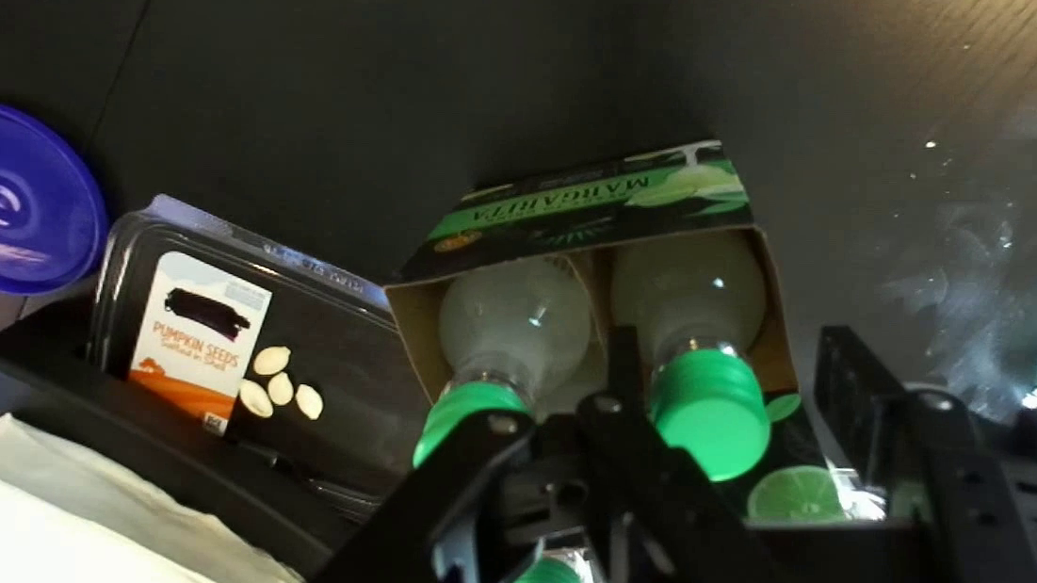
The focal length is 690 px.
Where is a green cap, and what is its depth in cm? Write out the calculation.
Position in the image: (709, 411)
Endpoints: (693, 351), (726, 479)
Apparent size = sqrt((726 - 693)^2 + (479 - 351)^2) = 132 px
True size ≈ 2.9 cm
Depth = focal length * true size / apparent size = 690 * 2.9 / 132 = 15.2 cm
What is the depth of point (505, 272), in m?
0.20
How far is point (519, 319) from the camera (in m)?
0.19
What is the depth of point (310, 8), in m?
0.27
